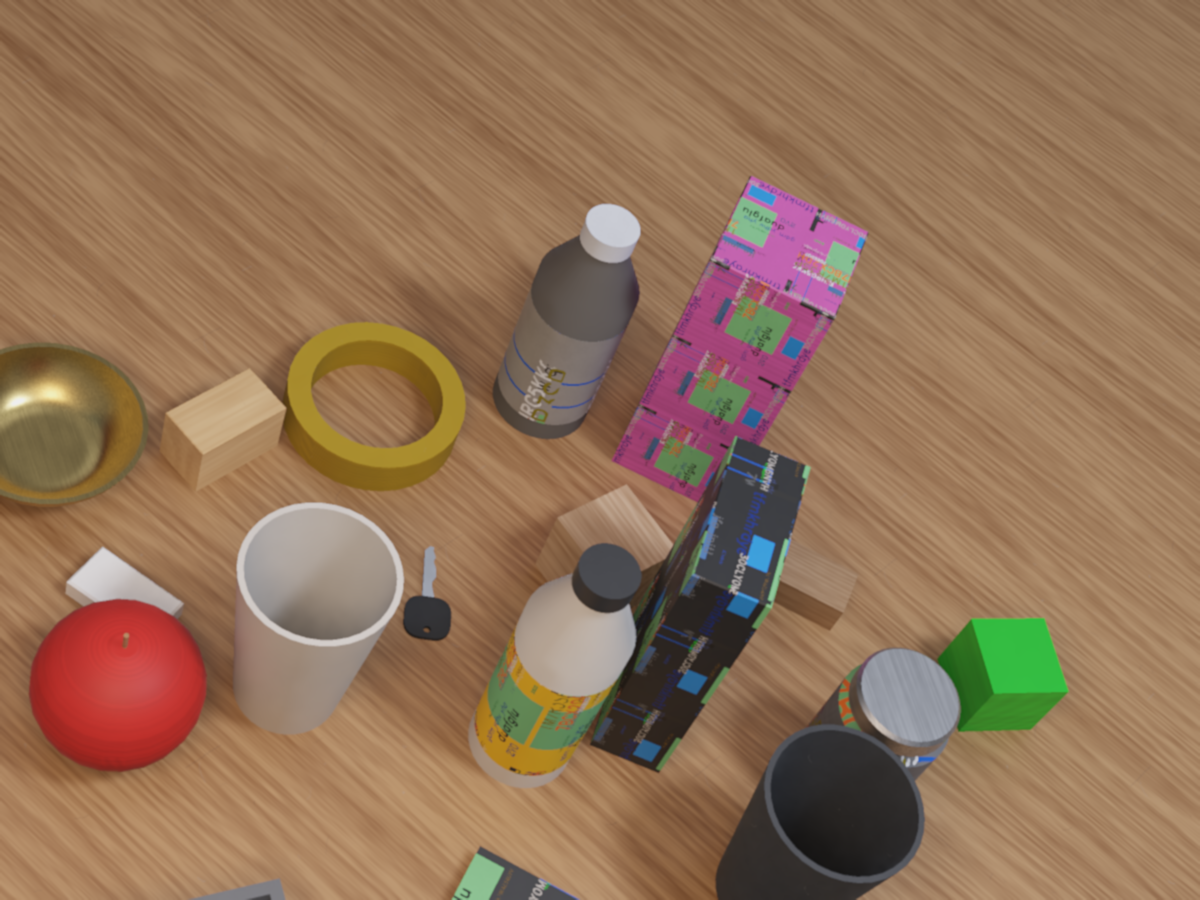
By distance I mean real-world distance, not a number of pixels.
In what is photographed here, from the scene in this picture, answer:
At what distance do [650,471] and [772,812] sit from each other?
28.2 cm

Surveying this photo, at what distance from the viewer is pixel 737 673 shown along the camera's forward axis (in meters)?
1.068

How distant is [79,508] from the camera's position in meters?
1.013

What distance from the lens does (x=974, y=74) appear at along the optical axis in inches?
56.57

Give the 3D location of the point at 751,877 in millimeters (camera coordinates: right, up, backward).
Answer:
(75, -210, -935)

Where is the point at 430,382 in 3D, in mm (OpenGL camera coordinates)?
(-99, 39, -1108)

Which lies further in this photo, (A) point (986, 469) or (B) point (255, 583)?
(A) point (986, 469)

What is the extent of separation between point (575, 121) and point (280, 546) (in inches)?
18.48

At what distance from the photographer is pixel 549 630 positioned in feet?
2.923

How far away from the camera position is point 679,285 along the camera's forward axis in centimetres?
122.7

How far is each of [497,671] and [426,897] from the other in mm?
117

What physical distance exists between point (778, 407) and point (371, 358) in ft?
0.802

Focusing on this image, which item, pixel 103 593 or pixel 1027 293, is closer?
pixel 103 593

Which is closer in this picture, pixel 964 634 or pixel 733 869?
pixel 733 869

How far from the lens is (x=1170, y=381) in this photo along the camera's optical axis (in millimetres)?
1303

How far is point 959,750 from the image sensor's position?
1.080 m

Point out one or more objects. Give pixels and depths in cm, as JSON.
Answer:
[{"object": "cube", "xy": [1004, 673], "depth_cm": 106.0}, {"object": "box", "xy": [703, 603], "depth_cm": 89.1}]

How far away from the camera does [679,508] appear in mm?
1124
